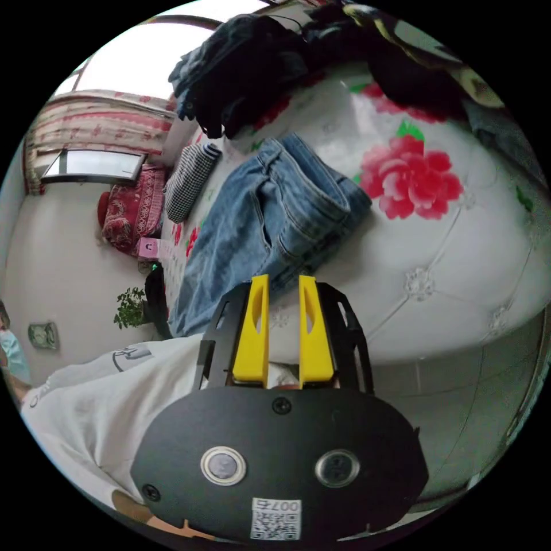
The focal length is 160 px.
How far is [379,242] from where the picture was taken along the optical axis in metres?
0.17

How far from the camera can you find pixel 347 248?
19.3 cm

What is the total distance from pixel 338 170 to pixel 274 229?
0.14 meters

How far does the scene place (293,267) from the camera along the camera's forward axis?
8.23 inches

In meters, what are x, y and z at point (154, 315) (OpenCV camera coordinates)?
(-0.967, 0.274, 1.092)

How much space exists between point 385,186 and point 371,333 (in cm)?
18.5

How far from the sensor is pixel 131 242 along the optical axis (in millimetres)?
1383

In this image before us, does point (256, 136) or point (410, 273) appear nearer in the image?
point (410, 273)

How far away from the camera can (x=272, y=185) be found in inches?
8.29

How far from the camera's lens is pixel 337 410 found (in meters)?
0.04

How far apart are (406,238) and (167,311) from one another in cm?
130.8

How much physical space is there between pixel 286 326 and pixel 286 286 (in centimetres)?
6.7

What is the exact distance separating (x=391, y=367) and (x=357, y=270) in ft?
0.41

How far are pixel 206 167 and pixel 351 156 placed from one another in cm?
57.5

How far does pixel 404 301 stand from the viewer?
14.0cm

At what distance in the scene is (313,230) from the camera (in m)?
0.16

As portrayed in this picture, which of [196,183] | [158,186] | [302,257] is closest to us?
[302,257]

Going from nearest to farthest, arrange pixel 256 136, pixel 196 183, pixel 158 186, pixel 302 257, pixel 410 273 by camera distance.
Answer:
1. pixel 410 273
2. pixel 302 257
3. pixel 256 136
4. pixel 196 183
5. pixel 158 186

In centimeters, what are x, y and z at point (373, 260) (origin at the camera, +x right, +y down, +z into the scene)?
(11.8, -2.5, 16.9)

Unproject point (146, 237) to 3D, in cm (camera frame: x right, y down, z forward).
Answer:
(-134.5, -46.3, 136.6)

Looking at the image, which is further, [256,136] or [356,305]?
[256,136]

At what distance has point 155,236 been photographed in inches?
57.67
